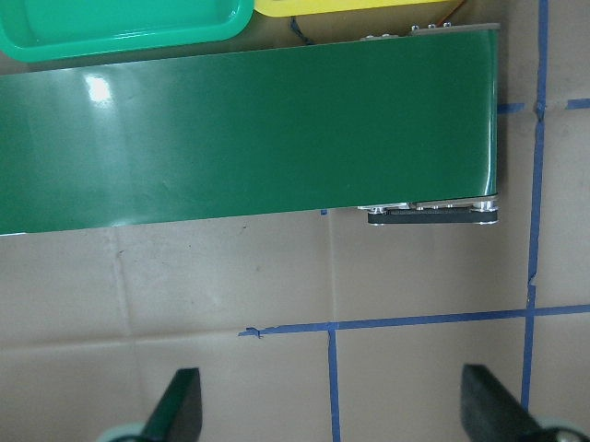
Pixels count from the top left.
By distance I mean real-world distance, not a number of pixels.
Prompt: Next, the distance between the point at (463, 263) and the point at (123, 215).
Response: approx 14.8in

Prompt: Depth check: which is nearer the camera, the point at (488, 424) or the point at (463, 263)?
Response: Closer: the point at (488, 424)

Prompt: Given the point at (88, 89) and the point at (362, 276), return the one farther from the camera.
Response: That would be the point at (362, 276).

